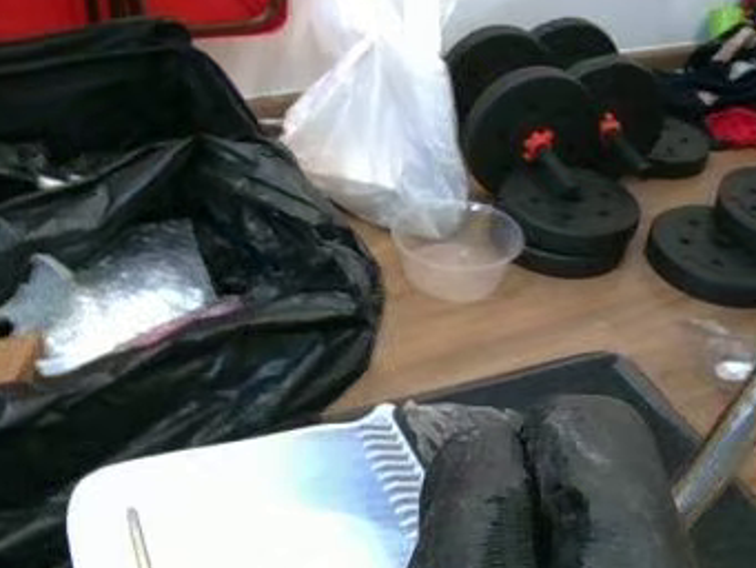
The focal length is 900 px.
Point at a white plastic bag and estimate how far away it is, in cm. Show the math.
Location: (369, 132)
Edge pixels: (295, 102), (450, 91)
Apparent size = sqrt((450 - 295)^2 + (102 - 91)^2) = 155 px
Actual size ≈ 20.9 cm
Depth = focal length * actual size / apparent size = 900 * 20.9 / 155 = 121.4 cm
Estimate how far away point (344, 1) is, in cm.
121.6
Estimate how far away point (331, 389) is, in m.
0.77
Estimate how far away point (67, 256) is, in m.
0.81
